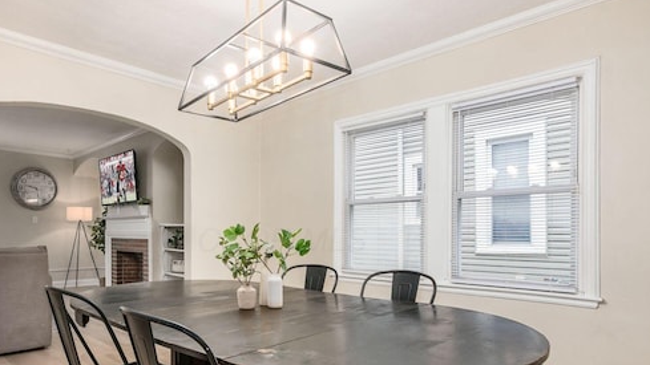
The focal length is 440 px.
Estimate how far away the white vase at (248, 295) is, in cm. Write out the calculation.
Opposite edges: (247, 283), (247, 310)
True span ~ 12.1 cm
Span in pixels = 310 - 283 = 27 px
Depth = focal length * true span / span in pixels = 440 * 12.1 / 27 = 197.2 cm
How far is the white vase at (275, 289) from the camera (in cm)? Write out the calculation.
Opposite edges: (274, 273), (274, 308)
True span ~ 16.7 cm
Span in pixels = 308 - 273 = 35 px
Depth = focal length * true span / span in pixels = 440 * 16.7 / 35 = 209.9 cm
